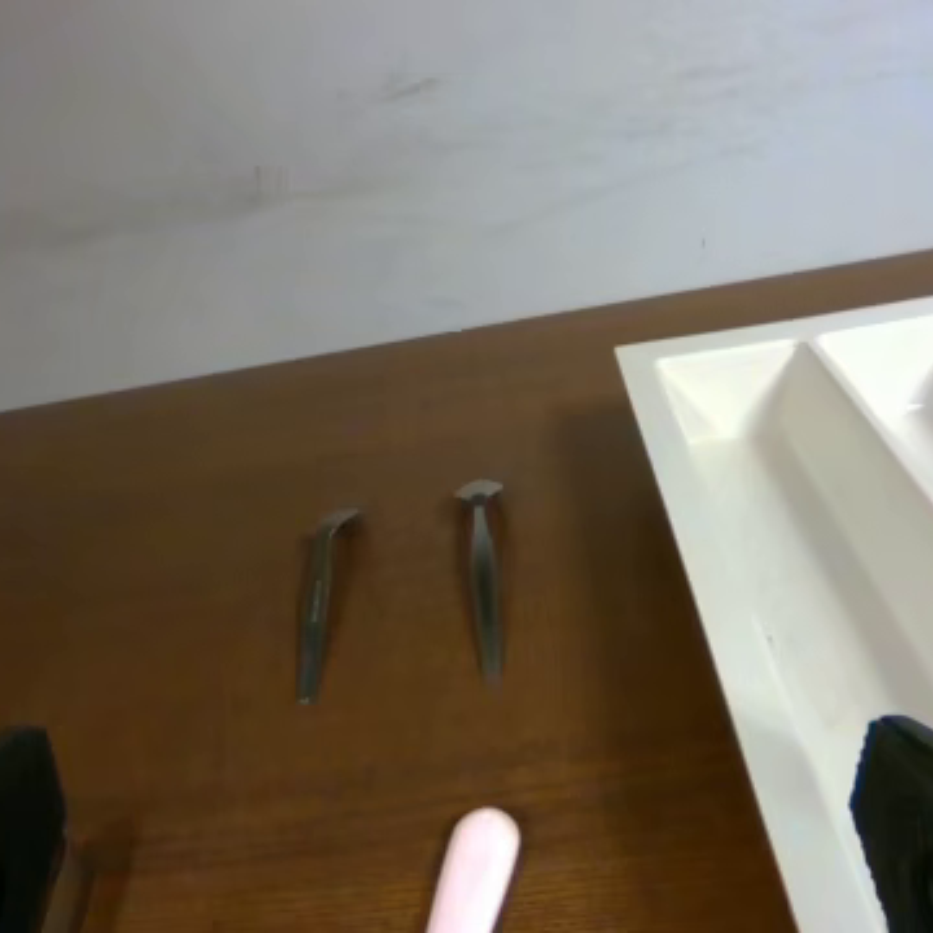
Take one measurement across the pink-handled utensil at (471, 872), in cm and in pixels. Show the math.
True span ~ 1.9 cm
Opposite edges: (445, 866), (505, 881)
Apparent span = sqrt((505 - 445)**2 + (881 - 866)**2) = 62 px
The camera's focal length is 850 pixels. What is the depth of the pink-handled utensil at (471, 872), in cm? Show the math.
Depth = focal length * true span / apparent span = 850 * 1.9 / 62 = 26.0 cm
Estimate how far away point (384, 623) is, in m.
0.364
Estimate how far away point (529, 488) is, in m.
0.430
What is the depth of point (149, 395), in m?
0.621
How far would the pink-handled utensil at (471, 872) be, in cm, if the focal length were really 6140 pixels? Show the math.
Depth = focal length * true span / apparent span = 6140 * 1.9 / 62 = 188.2 cm
